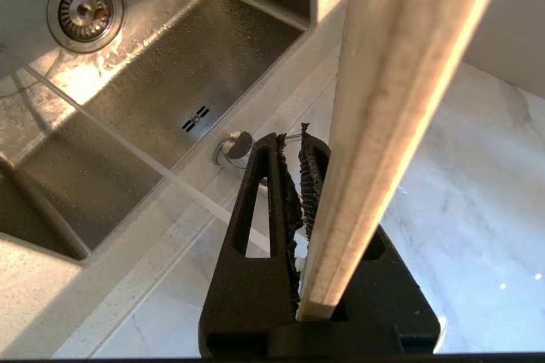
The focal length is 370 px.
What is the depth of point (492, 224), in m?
0.545
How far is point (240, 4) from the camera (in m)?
0.654
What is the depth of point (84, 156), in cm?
55.0
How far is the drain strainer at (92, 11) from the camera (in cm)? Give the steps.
True span ≈ 10.9 cm
Opposite edges: (47, 11), (123, 11)
Apparent span = 123 - 47 = 76 px
Distance = focal length * true span / apparent span = 370 * 10.9 / 76 = 53.1 cm
